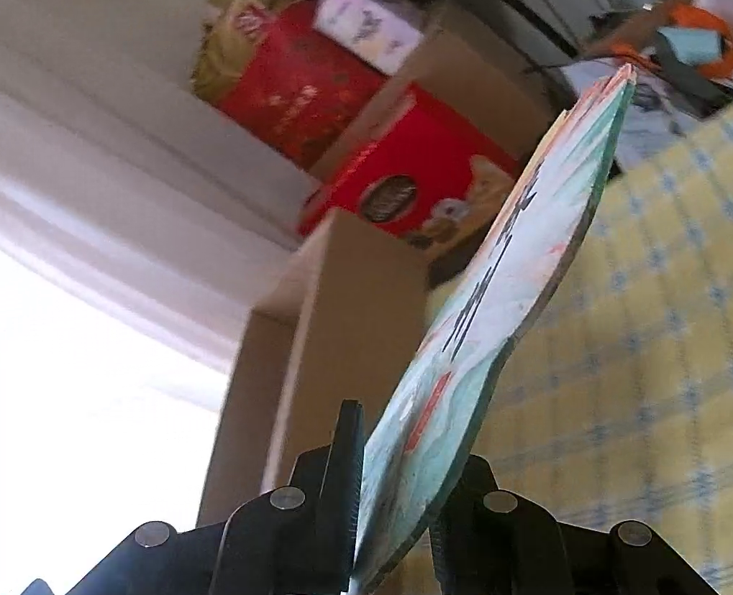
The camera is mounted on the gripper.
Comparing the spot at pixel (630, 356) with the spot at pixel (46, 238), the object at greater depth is the spot at pixel (46, 238).
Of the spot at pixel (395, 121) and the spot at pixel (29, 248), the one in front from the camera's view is the spot at pixel (29, 248).
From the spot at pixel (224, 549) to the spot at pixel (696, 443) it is 21 centimetres.
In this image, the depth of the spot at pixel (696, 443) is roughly 16 centimetres.
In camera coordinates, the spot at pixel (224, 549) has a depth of 7 centimetres.
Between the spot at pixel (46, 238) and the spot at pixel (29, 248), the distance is 3 centimetres.
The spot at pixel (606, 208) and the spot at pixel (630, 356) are 12 centimetres apart.
